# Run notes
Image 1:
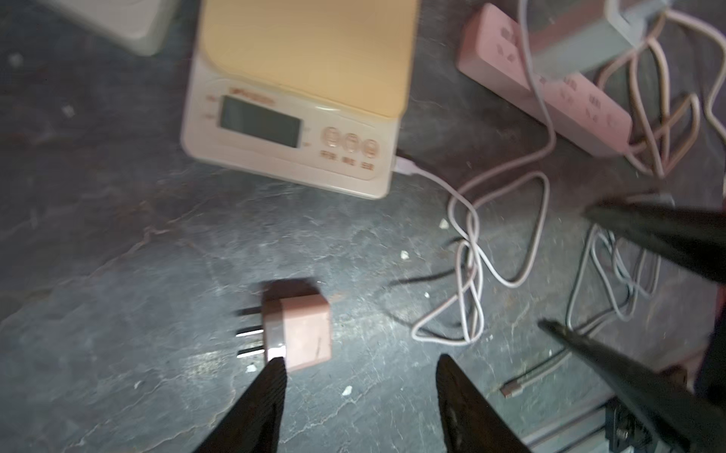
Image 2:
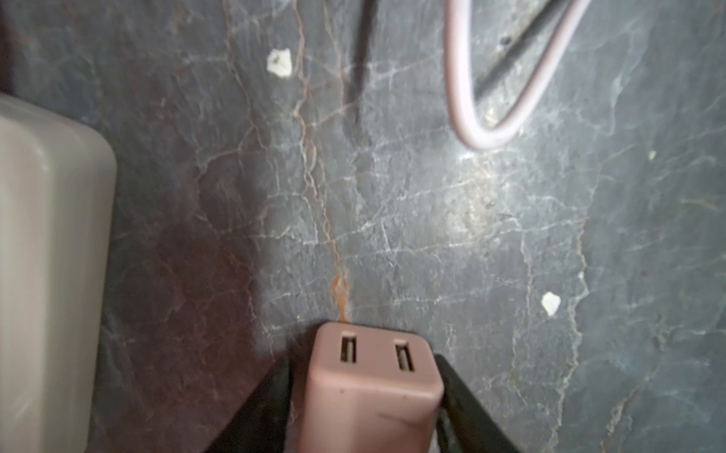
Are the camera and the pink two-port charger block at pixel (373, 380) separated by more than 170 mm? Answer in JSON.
{"answer": false}

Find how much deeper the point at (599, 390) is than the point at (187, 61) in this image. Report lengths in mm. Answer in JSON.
{"answer_mm": 32}

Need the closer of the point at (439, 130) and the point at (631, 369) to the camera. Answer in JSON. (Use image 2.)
{"answer": "point at (439, 130)"}

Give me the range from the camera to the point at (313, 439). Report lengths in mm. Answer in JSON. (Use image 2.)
{"answer_mm": 73}

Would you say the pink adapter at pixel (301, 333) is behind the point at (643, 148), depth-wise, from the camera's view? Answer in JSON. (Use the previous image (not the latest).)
{"answer": false}

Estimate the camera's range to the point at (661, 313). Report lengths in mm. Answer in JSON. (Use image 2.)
{"answer_mm": 93}

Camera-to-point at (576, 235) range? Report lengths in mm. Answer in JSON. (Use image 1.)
{"answer_mm": 307}

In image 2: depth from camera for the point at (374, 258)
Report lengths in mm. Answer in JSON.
{"answer_mm": 87}

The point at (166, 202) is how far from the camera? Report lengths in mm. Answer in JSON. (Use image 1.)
{"answer_mm": 160}

